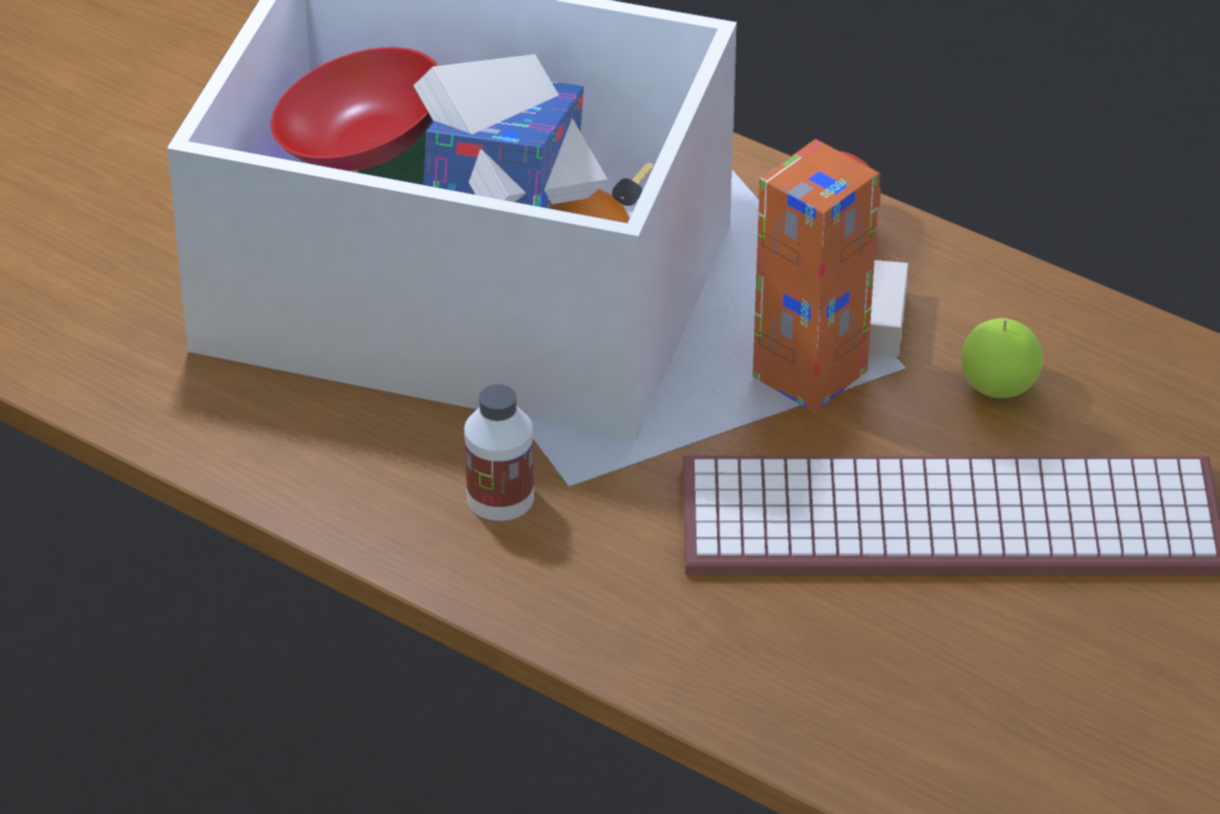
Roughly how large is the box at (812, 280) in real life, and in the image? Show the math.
Real size ≈ 23.1 cm
Endpoints: (805, 407), (821, 143)
Size in pixels = √((821 − 805)² + (407 − 143)²) = 264 px
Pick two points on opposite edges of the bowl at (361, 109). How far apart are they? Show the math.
Real size ≈ 13.0 cm
Endpoints: (272, 130), (419, 96)
Size in pixels = √((419 − 272)² + (130 − 96)²) = 151 px
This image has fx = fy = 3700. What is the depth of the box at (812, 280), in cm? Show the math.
Depth = focal length × real size / size in pixels = 3700 × 23.1 / 264 = 323.8 cm
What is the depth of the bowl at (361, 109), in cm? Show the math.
Depth = focal length × real size / size in pixels = 3700 × 13.0 / 151 = 318.5 cm
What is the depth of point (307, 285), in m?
3.07
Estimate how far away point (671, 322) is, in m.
3.13
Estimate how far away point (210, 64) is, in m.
3.47
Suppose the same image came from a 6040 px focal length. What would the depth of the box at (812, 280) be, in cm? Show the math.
Depth = focal length × real size / size in pixels = 6040 × 23.1 / 264 = 528.5 cm
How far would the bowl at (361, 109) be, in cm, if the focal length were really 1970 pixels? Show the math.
Depth = focal length × real size / size in pixels = 1970 × 13.0 / 151 = 169.6 cm
